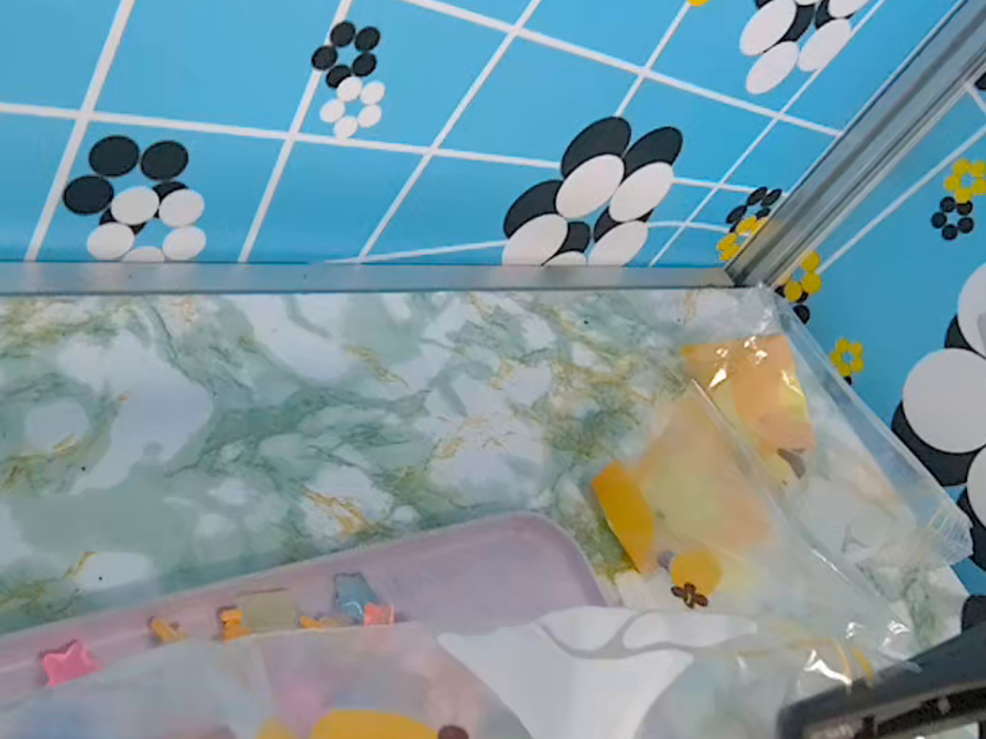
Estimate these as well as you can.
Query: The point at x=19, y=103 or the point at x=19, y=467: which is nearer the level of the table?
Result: The point at x=19, y=467.
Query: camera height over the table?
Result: 351 mm.
